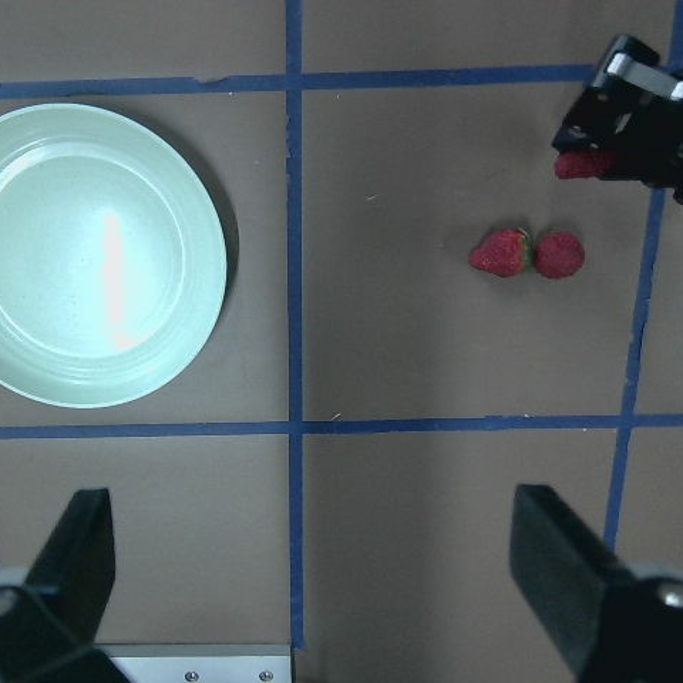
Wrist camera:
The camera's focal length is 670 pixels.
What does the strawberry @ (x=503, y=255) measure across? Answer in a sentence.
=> The strawberry @ (x=503, y=255) has a width of 3.7 cm.
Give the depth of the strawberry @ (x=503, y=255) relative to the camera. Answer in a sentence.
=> The strawberry @ (x=503, y=255) appears at a camera distance of 42.5 cm.
